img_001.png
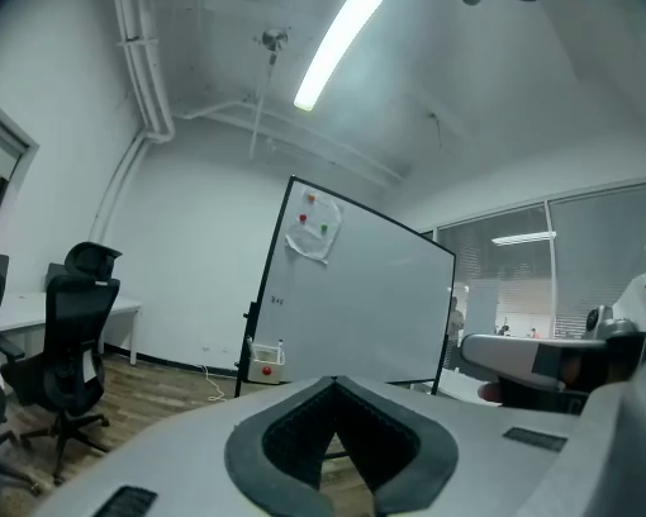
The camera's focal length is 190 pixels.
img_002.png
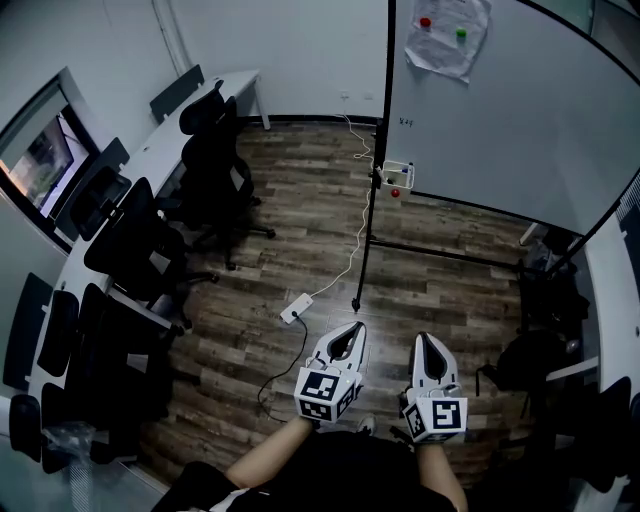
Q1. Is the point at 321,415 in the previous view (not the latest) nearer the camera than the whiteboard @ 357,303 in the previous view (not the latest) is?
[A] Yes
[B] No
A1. A

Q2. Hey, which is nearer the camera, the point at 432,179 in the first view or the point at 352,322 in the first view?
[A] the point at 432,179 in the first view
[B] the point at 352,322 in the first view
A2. B

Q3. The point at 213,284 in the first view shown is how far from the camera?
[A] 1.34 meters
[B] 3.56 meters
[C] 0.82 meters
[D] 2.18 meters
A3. D

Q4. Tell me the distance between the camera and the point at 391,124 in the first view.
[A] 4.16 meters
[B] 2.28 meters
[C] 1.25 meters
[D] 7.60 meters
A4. B

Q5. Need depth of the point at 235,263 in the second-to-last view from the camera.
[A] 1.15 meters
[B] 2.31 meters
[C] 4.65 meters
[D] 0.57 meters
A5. B

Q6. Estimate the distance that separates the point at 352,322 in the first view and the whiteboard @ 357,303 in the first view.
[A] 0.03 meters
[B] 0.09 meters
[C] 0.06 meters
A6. B

